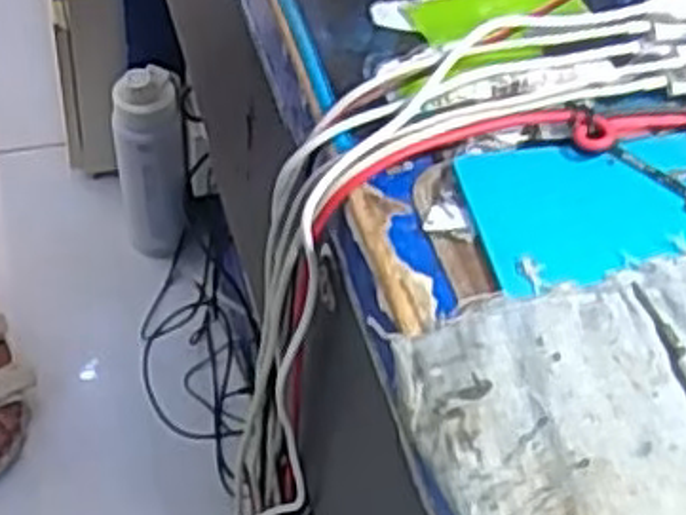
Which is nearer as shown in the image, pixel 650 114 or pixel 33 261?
pixel 650 114

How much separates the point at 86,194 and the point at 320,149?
1161 millimetres

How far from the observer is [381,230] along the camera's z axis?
0.413 meters

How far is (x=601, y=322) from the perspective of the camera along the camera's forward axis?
0.377 m

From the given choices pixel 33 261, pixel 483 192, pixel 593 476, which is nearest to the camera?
pixel 593 476

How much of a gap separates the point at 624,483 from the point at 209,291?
3.247 ft

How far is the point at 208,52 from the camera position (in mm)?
1165

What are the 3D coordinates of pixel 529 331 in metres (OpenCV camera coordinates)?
(0.060, 0.024, 0.372)

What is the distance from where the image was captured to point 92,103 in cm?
142.4

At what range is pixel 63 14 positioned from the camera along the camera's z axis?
4.372 ft

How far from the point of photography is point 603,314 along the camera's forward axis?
37.9cm

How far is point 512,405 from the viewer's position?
0.357 meters

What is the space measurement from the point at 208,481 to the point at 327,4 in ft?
2.559

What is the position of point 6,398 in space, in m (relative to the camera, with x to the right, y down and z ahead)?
(-0.368, 0.153, 1.230)

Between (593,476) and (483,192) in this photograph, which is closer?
(593,476)

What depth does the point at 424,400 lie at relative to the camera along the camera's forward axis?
1.186 ft

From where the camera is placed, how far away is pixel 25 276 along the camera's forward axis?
5.009ft

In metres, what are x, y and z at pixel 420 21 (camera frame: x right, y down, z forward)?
(0.034, -0.103, 0.489)

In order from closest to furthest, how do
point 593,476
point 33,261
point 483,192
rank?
point 593,476 < point 483,192 < point 33,261

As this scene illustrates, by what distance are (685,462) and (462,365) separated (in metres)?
0.071

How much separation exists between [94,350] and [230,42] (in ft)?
1.585

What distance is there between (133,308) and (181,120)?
11.83 inches

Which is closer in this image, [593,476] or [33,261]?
[593,476]
